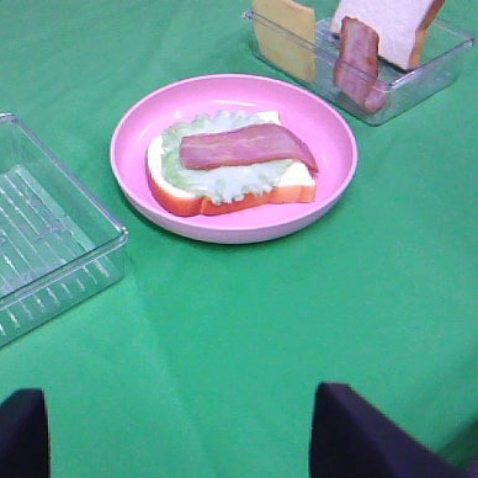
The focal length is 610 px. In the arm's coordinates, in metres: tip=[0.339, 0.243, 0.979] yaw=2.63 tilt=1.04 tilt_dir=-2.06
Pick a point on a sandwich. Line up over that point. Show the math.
Sandwich: at (226, 160)
Spot straight below the gripper: below the picture
Offset right in the picture ≈ 0.039 m
Offset up in the picture ≈ 0.341 m
Picture right, in the arm's axes = (cos(yaw), sin(yaw)) = (cos(2.63), sin(2.63)) = (-0.872, 0.490)
Picture up, in the arm's axes = (-sin(yaw), cos(yaw)) = (-0.490, -0.872)
Move = offset right · picture right + offset up · picture up = 0.039 · (-0.872, 0.490) + 0.341 · (-0.490, -0.872) = (-0.201, -0.278) m
New position = tip + move = (0.339, 0.243) + (-0.201, -0.278) = (0.138, -0.035) m
Distance to move = √((-0.201)² + (-0.278)²) = 0.343 m
Already lined up (within 0.02 m)? 0.343 ≥ 0.02, so no
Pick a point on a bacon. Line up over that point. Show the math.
Bacon: at (261, 142)
Spot straight below the gripper: below the picture
Offset right in the picture ≈ 0.070 m
Offset up in the picture ≈ 0.358 m
Picture right, in the arm's axes = (cos(yaw), sin(yaw)) = (cos(2.63), sin(2.63)) = (-0.872, 0.490)
Picture up, in the arm's axes = (-sin(yaw), cos(yaw)) = (-0.490, -0.872)
Move = offset right · picture right + offset up · picture up = 0.070 · (-0.872, 0.490) + 0.358 · (-0.490, -0.872) = (-0.236, -0.278) m
New position = tip + move = (0.339, 0.243) + (-0.236, -0.278) = (0.103, -0.035) m
Distance to move = √((-0.236)² + (-0.278)²) = 0.365 m
Already lined up (within 0.02 m)? 0.365 ≥ 0.02, so no
